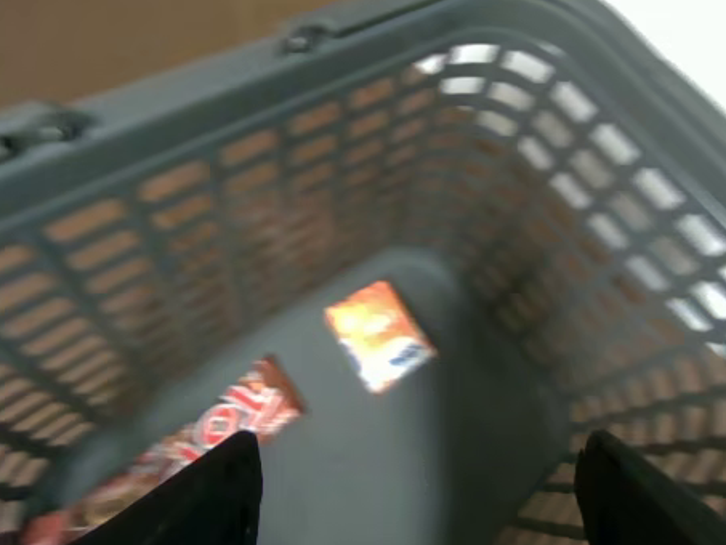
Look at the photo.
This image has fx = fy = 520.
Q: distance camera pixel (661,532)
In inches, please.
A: 2.3 in.
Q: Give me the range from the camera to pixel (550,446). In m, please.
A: 0.404 m.
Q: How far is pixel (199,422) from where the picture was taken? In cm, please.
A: 36.7 cm.
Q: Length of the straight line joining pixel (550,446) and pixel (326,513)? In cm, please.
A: 18.2 cm.
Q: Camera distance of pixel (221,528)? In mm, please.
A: 82 mm.
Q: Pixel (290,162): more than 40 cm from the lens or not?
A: No.
